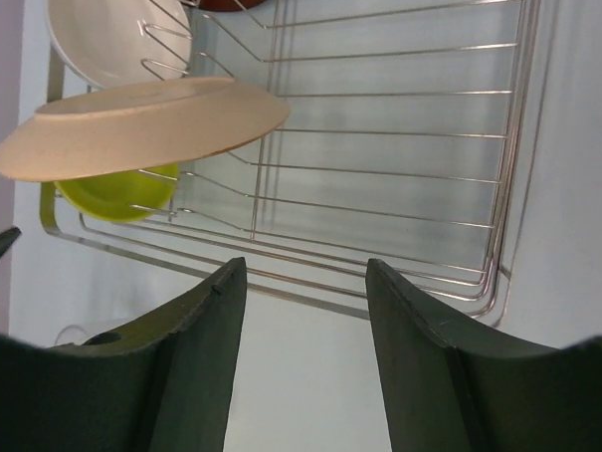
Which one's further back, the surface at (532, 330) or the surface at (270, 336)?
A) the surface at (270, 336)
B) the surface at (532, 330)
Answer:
A) the surface at (270, 336)
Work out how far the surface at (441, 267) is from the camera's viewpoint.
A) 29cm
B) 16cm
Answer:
A) 29cm
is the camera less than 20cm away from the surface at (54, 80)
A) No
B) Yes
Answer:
A) No
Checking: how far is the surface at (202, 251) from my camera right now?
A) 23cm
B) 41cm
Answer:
B) 41cm
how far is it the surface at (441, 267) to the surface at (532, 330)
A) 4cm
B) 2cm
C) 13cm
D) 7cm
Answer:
D) 7cm
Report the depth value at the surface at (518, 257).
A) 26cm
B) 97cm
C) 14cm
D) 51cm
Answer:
A) 26cm
